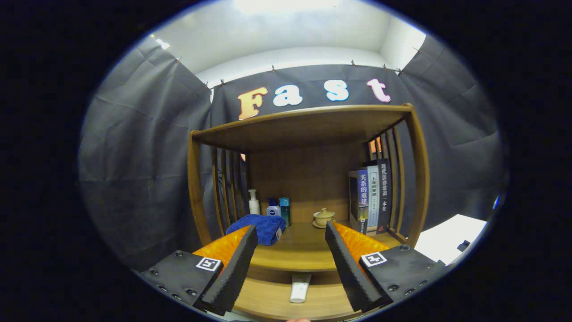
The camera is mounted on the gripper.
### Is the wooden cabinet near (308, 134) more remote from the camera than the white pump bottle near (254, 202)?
no

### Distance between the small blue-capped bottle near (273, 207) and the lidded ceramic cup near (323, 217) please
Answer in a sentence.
They're about 20.6 cm apart.

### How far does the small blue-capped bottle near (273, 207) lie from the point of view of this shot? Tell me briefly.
Approximately 57.1 cm.

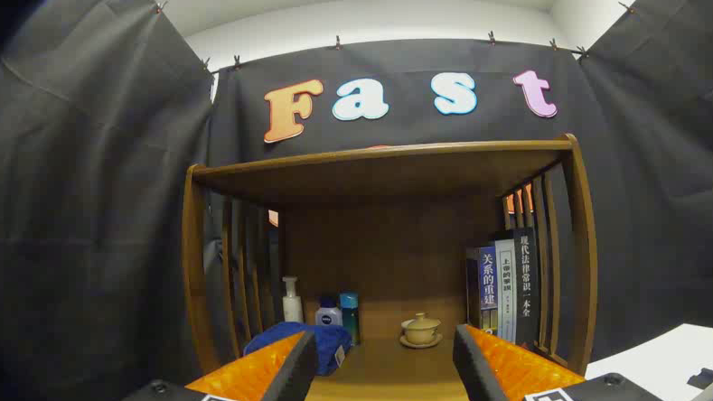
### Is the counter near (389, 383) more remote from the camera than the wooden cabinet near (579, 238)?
yes

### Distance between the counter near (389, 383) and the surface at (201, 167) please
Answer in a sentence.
They're about 51.7 cm apart.

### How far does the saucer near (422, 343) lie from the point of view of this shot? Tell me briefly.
Approximately 54.3 cm.

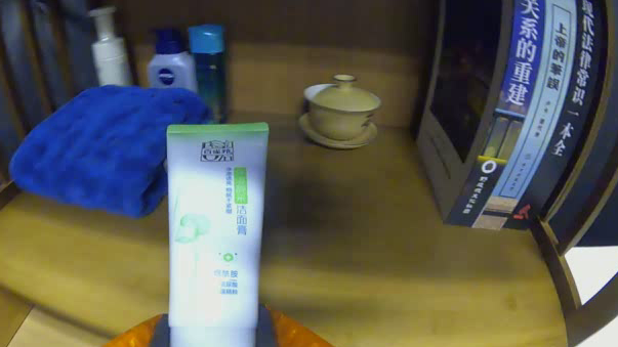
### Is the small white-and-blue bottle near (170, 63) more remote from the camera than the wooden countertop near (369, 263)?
yes

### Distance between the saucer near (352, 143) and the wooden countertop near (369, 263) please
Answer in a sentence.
They're about 18.0 cm apart.

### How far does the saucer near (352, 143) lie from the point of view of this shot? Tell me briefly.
Approximately 38.5 cm.

